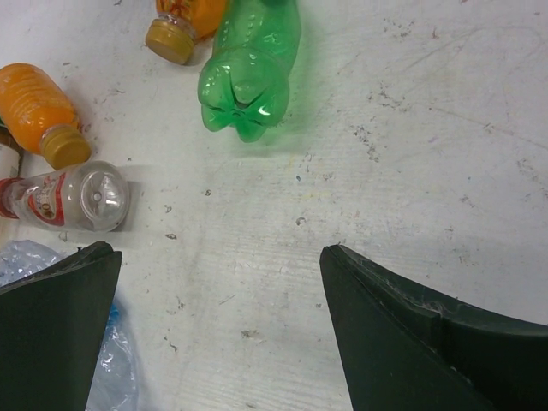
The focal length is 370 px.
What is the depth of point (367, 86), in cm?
25.8
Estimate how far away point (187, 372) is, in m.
0.252
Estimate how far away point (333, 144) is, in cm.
25.6
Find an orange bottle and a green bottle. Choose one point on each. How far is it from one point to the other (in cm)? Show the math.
Orange bottle: at (32, 106), depth: about 33.7 cm
Green bottle: at (245, 73), depth: about 22.4 cm
Offset across the image: about 18.8 cm
Depth offset = 33.7 - 22.4 = 11.3 cm
Distance = sqrt(offset across the image^2 + depth offset^2) = sqrt(18.8^2 + 11.3^2) = 21.9 cm
